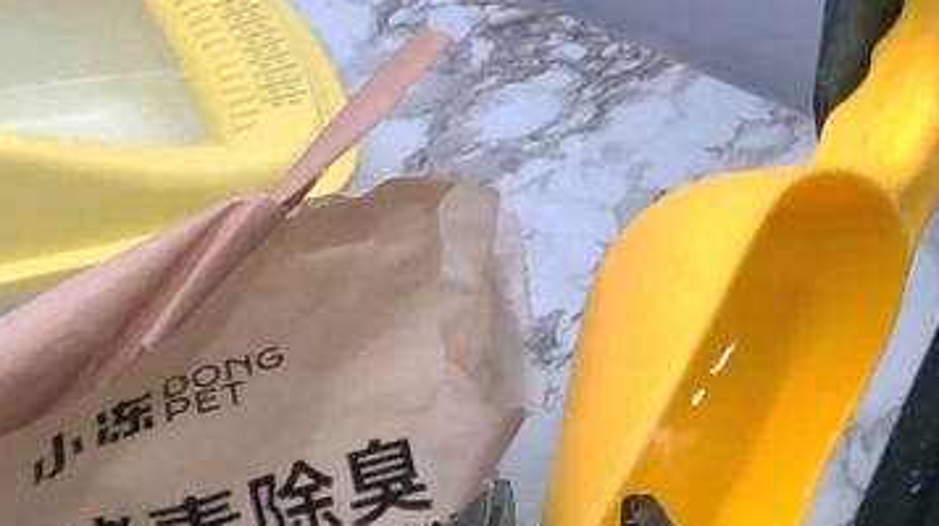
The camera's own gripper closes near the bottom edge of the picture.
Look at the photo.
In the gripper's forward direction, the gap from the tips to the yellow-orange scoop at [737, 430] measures 1.8 inches.
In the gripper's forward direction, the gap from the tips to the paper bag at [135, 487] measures 2.6 inches.
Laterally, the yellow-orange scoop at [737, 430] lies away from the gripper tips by 1.2 inches right.
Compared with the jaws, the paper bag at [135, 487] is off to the left.
